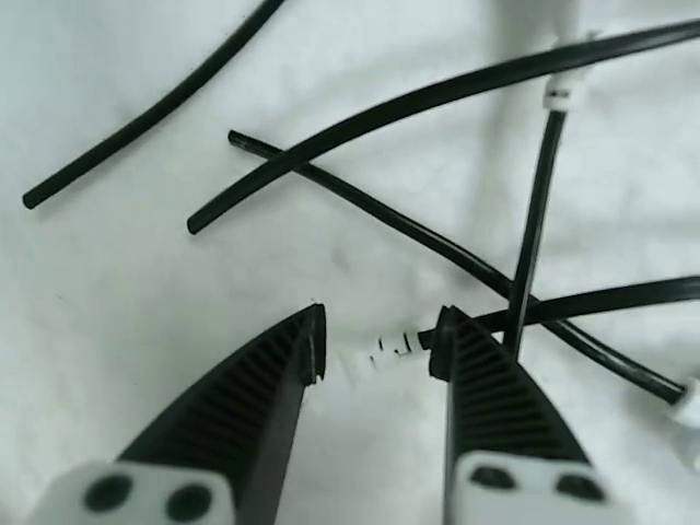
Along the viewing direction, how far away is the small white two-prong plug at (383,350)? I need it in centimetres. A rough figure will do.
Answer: about 15 cm
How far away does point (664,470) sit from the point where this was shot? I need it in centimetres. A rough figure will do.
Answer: about 15 cm
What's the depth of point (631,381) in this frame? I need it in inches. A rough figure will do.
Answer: about 5 in
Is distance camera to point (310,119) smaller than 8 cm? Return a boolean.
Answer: false
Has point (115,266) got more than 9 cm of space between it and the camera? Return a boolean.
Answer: true
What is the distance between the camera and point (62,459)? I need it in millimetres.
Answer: about 196 mm
